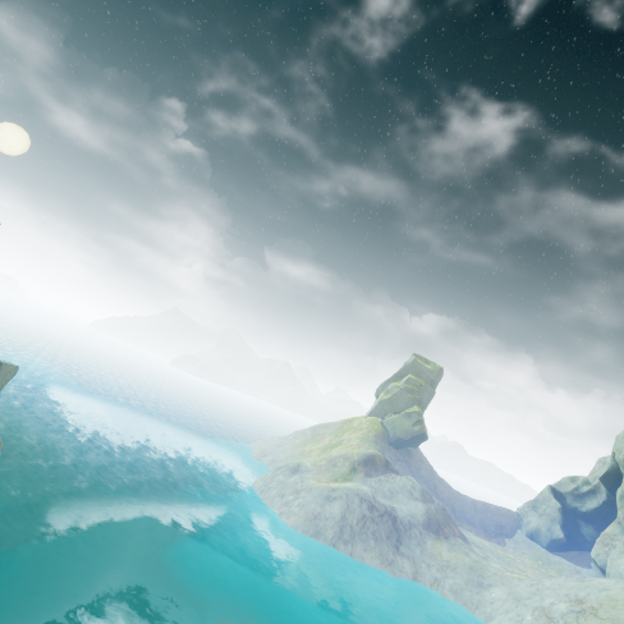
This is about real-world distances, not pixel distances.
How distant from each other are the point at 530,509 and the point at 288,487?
37.9 metres

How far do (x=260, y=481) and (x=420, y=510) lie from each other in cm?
1806

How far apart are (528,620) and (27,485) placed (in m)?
52.2

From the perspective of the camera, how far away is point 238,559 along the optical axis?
116ft

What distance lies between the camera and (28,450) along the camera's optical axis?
56389mm

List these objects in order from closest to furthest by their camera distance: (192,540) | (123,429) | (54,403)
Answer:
(192,540), (123,429), (54,403)

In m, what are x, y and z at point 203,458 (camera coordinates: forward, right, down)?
(69.51, -16.99, 23.46)

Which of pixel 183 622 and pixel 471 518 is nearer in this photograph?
pixel 183 622

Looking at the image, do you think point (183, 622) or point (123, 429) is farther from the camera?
point (123, 429)

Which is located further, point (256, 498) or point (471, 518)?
point (471, 518)

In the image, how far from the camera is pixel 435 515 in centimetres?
4577

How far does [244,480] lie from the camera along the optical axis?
200 feet

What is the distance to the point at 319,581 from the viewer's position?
33790 millimetres

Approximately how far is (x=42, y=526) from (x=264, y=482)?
2033 centimetres

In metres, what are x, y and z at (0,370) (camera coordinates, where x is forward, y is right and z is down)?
(33.59, -23.55, 4.31)

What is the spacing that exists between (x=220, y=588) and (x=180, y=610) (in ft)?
9.94

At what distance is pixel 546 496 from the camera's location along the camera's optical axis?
58.6 meters

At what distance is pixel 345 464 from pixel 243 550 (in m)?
16.9

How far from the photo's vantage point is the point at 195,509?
46581 millimetres

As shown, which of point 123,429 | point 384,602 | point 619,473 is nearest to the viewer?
point 384,602

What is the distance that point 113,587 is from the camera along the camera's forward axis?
3406 centimetres

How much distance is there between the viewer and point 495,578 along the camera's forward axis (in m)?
37.4

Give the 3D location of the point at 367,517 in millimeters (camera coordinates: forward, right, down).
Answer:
(40767, 5661, 19773)
